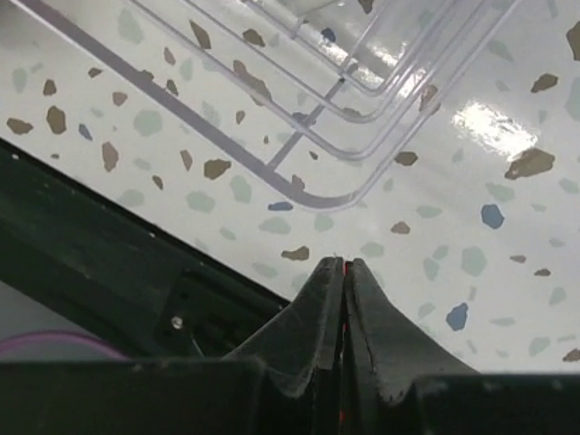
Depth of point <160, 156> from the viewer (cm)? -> 35.6 cm
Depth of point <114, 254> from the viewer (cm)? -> 39.9 cm
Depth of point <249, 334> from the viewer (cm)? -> 38.2 cm
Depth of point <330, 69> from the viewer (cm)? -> 29.7 cm
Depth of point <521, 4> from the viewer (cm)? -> 25.1 cm
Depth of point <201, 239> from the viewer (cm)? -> 37.6 cm
